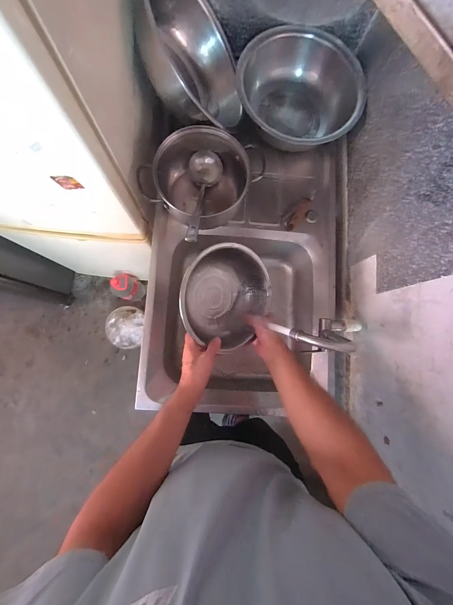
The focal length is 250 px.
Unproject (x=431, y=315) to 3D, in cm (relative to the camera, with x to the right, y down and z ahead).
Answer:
(33.3, 2.1, 40.7)

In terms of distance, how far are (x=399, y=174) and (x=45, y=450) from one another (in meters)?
1.902

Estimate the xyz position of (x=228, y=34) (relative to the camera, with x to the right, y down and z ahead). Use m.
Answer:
(0.006, -0.747, 0.699)

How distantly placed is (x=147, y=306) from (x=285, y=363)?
14.73 inches

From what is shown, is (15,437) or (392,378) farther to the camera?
(15,437)

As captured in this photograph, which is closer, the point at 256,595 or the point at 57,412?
the point at 256,595

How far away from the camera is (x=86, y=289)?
1.427 meters

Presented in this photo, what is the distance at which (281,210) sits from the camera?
0.709 m

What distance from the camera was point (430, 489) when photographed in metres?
0.392

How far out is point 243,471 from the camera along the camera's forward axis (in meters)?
0.373

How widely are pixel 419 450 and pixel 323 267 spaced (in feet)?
1.457

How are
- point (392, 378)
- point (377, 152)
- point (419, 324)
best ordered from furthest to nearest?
point (377, 152), point (392, 378), point (419, 324)

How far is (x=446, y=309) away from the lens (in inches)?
14.95

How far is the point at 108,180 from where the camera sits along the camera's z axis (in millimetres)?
475

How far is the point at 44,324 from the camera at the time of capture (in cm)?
132.9

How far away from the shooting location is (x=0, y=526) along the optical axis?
132.5 centimetres

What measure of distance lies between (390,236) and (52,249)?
1.123 meters

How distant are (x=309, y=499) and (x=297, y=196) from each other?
2.263 feet

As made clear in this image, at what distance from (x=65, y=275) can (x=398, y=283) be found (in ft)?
4.860

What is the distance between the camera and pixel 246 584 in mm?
202

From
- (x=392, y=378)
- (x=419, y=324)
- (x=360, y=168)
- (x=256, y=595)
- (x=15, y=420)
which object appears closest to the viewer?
(x=256, y=595)

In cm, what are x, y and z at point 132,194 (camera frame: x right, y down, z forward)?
(-22.8, -26.1, 60.8)

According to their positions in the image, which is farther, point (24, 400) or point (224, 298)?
point (24, 400)
